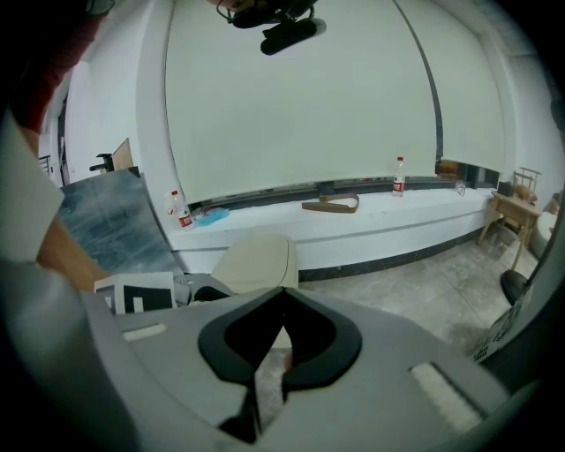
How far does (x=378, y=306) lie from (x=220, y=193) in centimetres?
100.3

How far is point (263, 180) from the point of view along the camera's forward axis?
2.224 feet

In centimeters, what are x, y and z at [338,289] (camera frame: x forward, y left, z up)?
(62.1, -27.6, -34.4)

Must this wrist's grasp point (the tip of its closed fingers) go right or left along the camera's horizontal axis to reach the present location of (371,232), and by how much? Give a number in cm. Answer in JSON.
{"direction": "right", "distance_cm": 40.8}

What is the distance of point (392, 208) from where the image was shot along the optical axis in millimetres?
519

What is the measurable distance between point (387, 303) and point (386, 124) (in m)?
0.92

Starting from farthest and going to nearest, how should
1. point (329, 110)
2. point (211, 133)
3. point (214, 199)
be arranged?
point (214, 199) → point (211, 133) → point (329, 110)

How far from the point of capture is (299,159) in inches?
24.76

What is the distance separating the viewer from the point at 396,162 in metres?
0.58

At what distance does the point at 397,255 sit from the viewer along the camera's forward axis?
614 mm

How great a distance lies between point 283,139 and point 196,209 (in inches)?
27.03

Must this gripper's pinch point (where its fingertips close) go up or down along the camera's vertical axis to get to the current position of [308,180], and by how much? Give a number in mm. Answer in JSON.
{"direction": "up", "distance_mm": 273}

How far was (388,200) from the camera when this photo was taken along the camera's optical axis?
0.61 meters

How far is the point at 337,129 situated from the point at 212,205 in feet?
2.83

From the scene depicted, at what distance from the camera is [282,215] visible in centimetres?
62.1

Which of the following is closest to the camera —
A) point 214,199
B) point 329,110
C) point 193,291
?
point 193,291

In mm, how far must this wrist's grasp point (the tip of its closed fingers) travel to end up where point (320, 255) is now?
543

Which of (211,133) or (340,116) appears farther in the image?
(211,133)

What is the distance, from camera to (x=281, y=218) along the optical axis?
1.948ft

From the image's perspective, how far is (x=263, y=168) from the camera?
653 mm

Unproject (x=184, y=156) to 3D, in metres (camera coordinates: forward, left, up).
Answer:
(0.631, 0.601, 0.394)

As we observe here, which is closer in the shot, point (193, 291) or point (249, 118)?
point (193, 291)

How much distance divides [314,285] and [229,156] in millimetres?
827

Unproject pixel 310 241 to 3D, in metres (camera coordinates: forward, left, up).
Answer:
(0.580, -0.112, -0.082)

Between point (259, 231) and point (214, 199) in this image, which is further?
point (214, 199)

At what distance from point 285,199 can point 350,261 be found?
0.50 metres

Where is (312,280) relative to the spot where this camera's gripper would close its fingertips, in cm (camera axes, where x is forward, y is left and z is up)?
(56.9, -15.2, -25.6)
